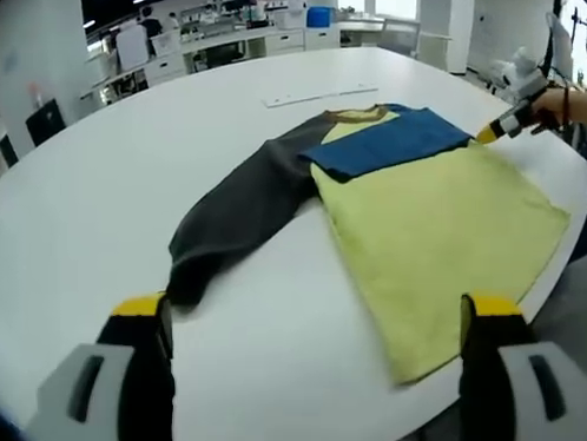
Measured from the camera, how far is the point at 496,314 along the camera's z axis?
0.070 metres

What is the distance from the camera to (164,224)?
0.292 meters

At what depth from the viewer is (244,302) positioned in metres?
0.218

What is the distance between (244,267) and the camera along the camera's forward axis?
244 millimetres

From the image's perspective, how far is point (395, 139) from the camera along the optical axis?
36.6 cm

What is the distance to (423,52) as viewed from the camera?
9.804 feet

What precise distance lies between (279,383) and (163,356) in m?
0.125

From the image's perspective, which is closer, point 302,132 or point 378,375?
point 378,375

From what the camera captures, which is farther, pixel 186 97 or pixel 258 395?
pixel 186 97

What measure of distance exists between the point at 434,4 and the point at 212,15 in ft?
15.496

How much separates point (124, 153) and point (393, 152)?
0.540 metres

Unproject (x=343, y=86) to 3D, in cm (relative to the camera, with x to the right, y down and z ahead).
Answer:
(12.7, -34.6, 57.1)

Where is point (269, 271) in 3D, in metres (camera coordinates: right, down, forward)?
(-0.024, 0.050, 0.238)

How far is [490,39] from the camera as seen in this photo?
8.593 feet

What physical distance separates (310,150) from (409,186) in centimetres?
15.5

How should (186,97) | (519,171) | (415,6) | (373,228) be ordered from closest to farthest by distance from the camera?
1. (373,228)
2. (519,171)
3. (186,97)
4. (415,6)

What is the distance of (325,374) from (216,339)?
0.097 metres

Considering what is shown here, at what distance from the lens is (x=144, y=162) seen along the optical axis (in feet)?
1.327

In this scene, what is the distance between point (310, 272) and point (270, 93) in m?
0.499

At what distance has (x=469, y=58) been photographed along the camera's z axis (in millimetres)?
3294

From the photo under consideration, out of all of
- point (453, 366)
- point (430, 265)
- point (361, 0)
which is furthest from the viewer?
point (361, 0)

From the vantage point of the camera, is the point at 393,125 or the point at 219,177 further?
the point at 393,125

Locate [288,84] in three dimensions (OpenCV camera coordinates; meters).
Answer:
(-0.020, -0.370, 0.608)
